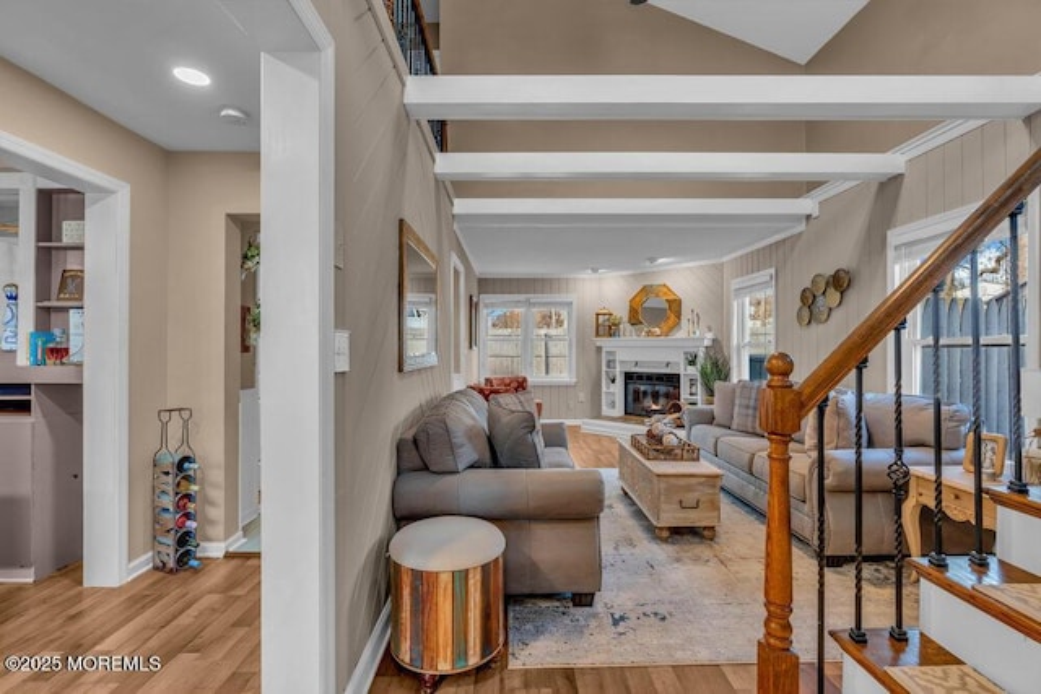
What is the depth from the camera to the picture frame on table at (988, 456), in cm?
231.2
